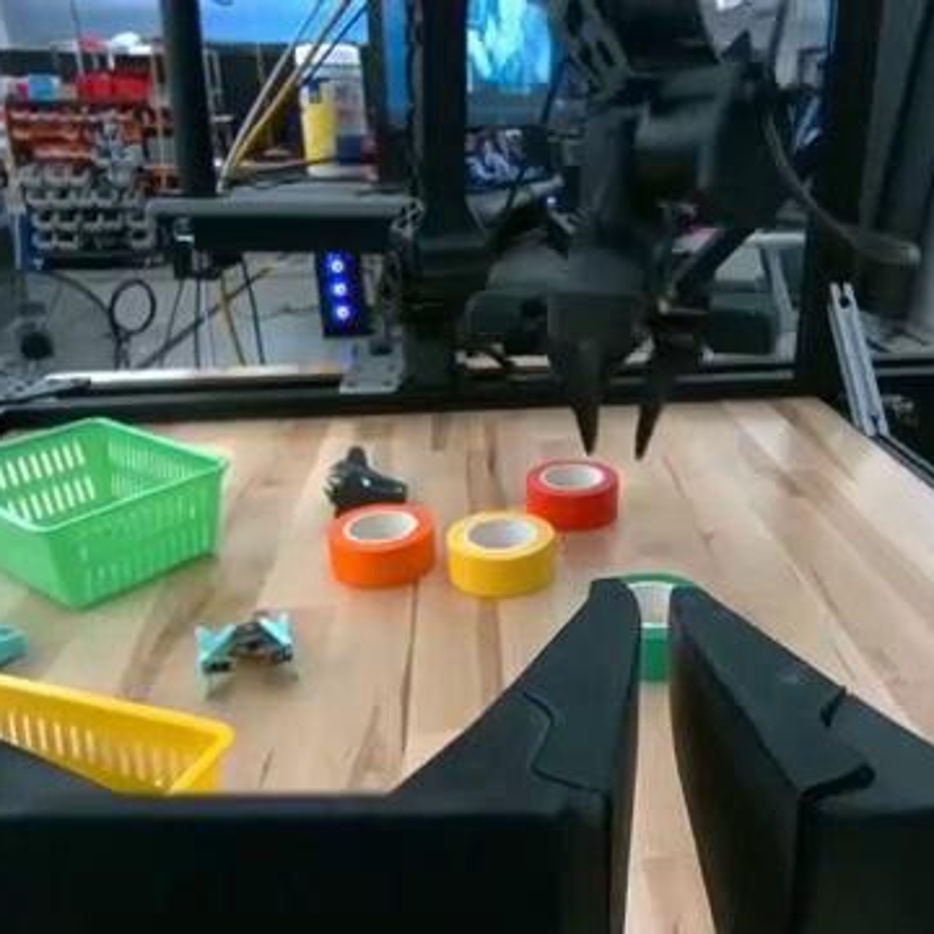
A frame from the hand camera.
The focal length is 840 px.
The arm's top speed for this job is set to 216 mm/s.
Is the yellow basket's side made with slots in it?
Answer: Yes, it has slots.
Verify: width of the roll located at (572, 489) > 1.1 in?
Answer: yes
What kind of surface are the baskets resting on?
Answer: They are resting on a light wooden tabletop.
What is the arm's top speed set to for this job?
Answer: The arm's top speed is set to 216 mm/s.
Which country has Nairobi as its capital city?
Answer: Nairobi is the capital city of Kenya.
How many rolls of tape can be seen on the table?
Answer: There are four rolls of tape on the table.
